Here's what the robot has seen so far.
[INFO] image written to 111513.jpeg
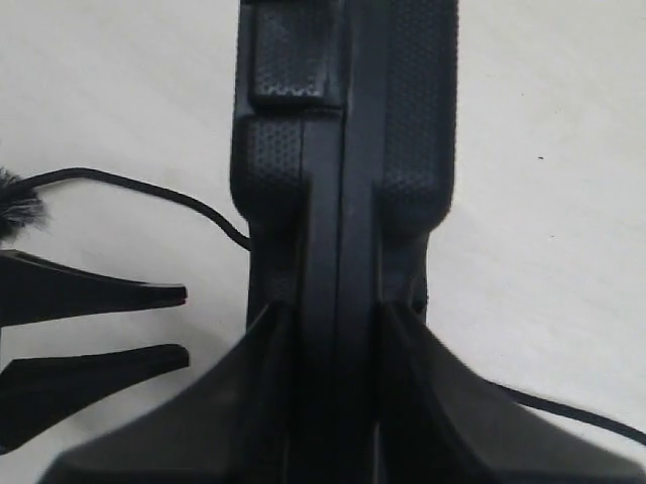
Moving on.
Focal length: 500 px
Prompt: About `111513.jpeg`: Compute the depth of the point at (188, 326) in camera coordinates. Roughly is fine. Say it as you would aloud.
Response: Thirty-four centimetres

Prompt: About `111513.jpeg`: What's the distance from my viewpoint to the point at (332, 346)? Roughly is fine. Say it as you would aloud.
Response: Ten centimetres

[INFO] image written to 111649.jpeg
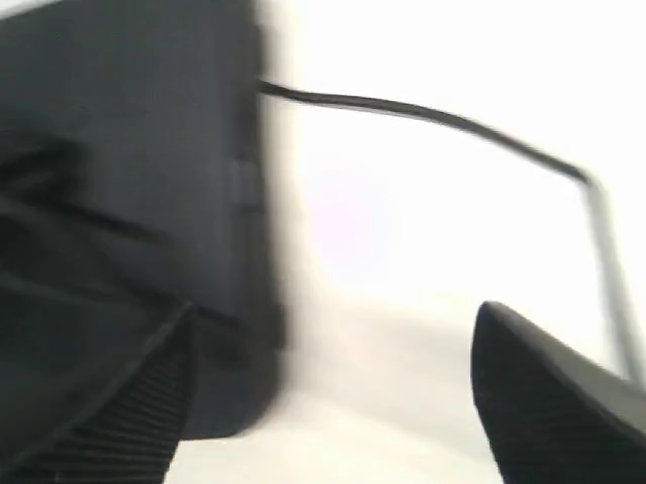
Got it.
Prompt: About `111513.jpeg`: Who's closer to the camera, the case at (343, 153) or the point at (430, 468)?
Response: The point at (430, 468)

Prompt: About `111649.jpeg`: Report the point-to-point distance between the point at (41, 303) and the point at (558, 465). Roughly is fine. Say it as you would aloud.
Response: Twenty-nine centimetres

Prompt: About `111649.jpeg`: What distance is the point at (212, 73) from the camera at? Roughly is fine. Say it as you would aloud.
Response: Twenty-seven centimetres

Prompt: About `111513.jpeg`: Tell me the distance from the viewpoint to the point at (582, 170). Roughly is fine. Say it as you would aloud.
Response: Thirty-four centimetres

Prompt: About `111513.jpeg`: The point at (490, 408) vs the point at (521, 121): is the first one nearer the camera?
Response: Yes

